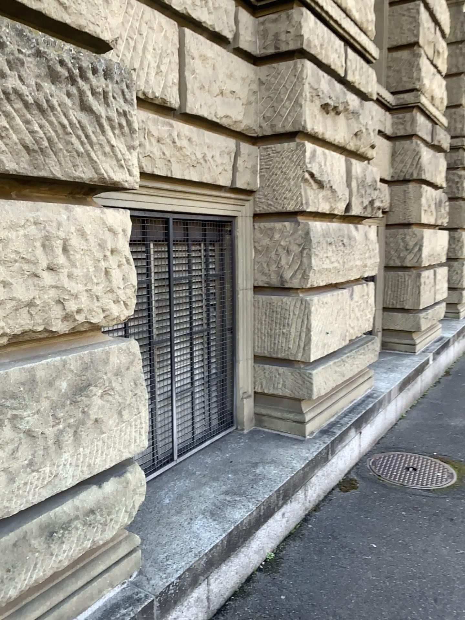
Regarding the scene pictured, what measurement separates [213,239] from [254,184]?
47 cm

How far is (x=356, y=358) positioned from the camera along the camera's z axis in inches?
166

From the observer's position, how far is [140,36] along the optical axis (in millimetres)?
2236

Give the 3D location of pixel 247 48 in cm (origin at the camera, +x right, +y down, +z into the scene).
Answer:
(10, -161, 325)

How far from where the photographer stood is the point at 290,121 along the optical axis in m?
3.46

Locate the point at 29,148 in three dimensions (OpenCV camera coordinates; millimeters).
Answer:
(-598, -459, 1520)

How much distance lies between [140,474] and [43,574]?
1.62 feet

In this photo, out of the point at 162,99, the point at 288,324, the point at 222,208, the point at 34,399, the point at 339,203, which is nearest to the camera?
the point at 34,399

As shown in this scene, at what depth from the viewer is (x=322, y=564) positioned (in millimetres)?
2701

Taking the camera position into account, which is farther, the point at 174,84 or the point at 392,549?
the point at 392,549

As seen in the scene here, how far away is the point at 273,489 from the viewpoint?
2.83 metres

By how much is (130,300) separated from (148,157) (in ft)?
2.86

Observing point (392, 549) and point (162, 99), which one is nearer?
point (162, 99)

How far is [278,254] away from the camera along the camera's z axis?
3514 mm

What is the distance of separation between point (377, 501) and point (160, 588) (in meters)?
1.81

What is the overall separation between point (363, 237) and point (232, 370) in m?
1.49

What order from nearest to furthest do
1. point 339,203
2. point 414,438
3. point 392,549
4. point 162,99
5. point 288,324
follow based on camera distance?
point 162,99, point 392,549, point 288,324, point 339,203, point 414,438

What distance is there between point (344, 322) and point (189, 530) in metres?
2.12

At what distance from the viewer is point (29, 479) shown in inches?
61.9

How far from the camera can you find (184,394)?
10.5 ft

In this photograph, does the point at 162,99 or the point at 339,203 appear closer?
the point at 162,99

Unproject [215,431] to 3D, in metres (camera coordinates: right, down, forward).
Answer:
(-0.11, 0.90, 3.61)

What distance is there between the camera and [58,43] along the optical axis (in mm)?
1593
